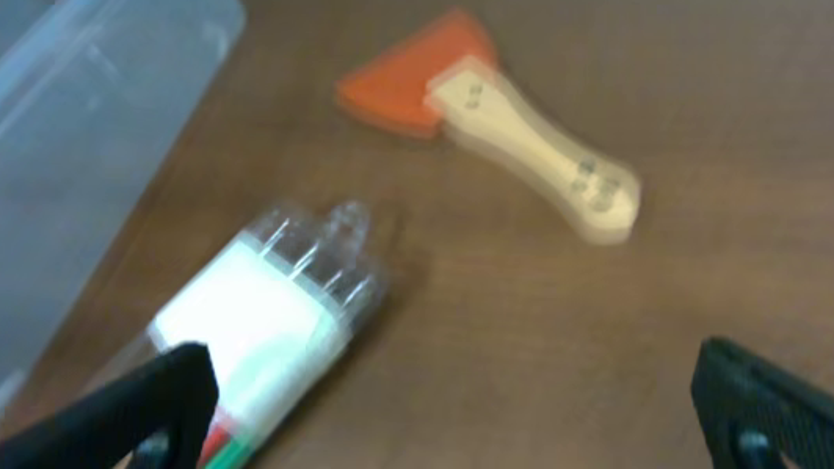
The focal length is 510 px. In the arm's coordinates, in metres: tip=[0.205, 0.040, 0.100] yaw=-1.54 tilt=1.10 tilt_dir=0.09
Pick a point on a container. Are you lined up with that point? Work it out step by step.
Container: pixel (99, 11)
Where the gripper would land if lowered vertically: (490, 461)
Error right in the image ≈ -0.170 m
Error up in the image ≈ 0.174 m
Image right, in the arm's axes = (cos(yaw), sin(yaw)) = (cos(-1.54), sin(-1.54)) = (0.031, -1.000)
Image up, in the arm's axes = (-sin(yaw), cos(yaw)) = (1.000, 0.031)
Move = error right · image right + error up · image up = -0.170 · (0.031, -1.000) + 0.174 · (1.000, 0.031) = (0.169, 0.175) m
Target = tip + move = (0.205, 0.040) + (0.169, 0.175) = (0.374, 0.215) m
Length of the move = √(0.169² + 0.175²) = 0.243 m
Lined up (within 0.02 m)? 0.243 ≥ 0.02, so no
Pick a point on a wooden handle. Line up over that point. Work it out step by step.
Wooden handle: pixel (496, 126)
Where the gripper would land if lowered vertically: (490, 461)
Error right in the image ≈ 0.010 m
Error up in the image ≈ 0.147 m
Image right, in the arm's axes = (cos(yaw), sin(yaw)) = (cos(-1.54), sin(-1.54)) = (0.031, -1.000)
Image up, in the arm's axes = (-sin(yaw), cos(yaw)) = (1.000, 0.031)
Move = error right · image right + error up · image up = 0.010 · (0.031, -1.000) + 0.147 · (1.000, 0.031) = (0.147, -0.005) m
Target = tip + move = (0.205, 0.040) + (0.147, -0.005) = (0.352, 0.035) m
Length of the move = √(0.147² + (-0.005)²) = 0.147 m
Lined up already (within 0.02 m)? 0.147 ≥ 0.02, so no
